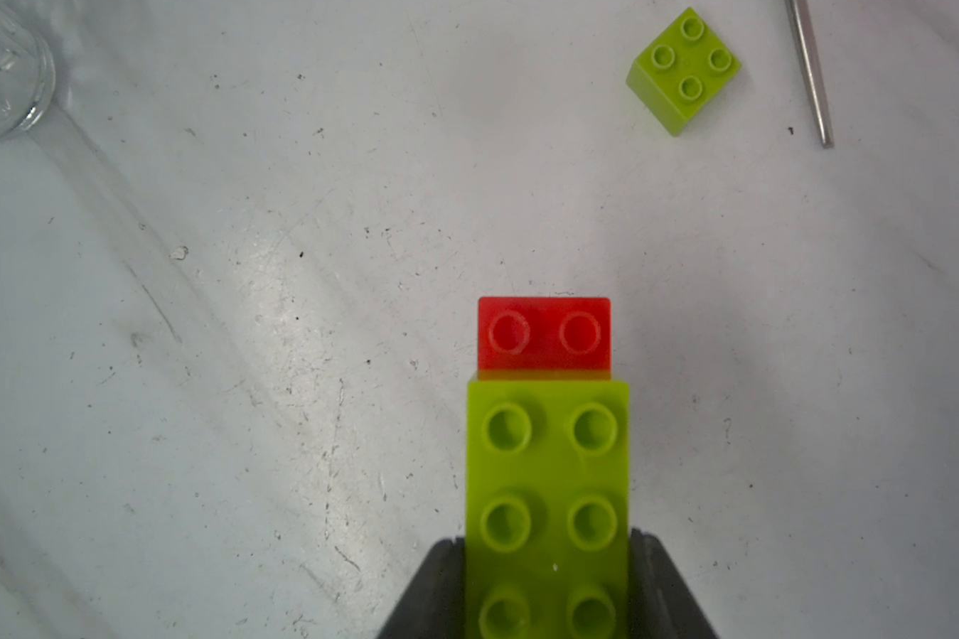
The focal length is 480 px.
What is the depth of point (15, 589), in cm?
20.0
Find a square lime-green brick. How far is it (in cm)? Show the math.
Location: (545, 595)
Edges: (465, 548), (627, 549)
Size in the image = sqrt((627 - 465)^2 + (549 - 548)^2) = 162 px
True size: about 2.9 cm
Depth = focal length * true size / size in the image = 480 * 2.9 / 162 = 8.6 cm
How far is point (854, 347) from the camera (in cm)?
20.9
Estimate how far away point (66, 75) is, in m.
0.207
